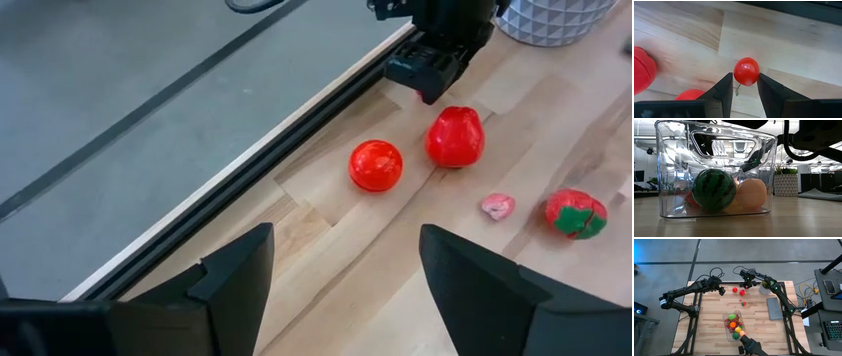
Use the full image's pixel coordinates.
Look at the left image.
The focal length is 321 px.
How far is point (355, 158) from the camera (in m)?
0.321
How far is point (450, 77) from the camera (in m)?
0.254
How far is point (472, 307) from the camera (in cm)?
7.6
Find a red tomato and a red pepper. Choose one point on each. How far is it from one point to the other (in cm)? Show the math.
Red tomato: pixel (375, 165), depth ~ 31.4 cm
Red pepper: pixel (454, 138), depth ~ 31.0 cm
Gap across the image ~ 8.1 cm
Depth gap = 31.4 - 31.0 = 0.4 cm
Distance = sqrt(gap across the image**2 + depth gap**2) = sqrt(8.1**2 + 0.4**2) = 8.1 cm
